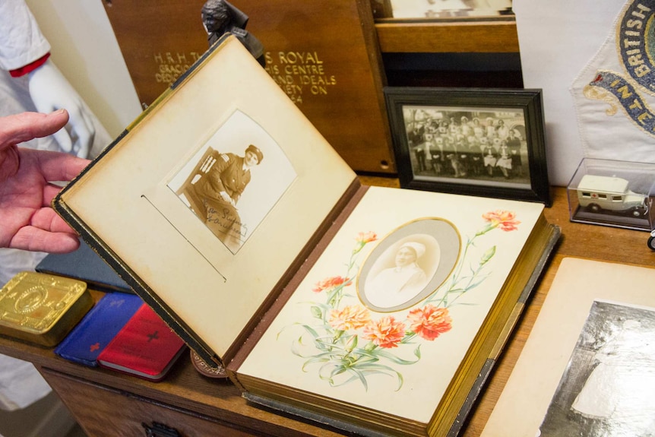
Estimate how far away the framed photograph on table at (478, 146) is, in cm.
98.5
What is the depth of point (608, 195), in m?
0.916
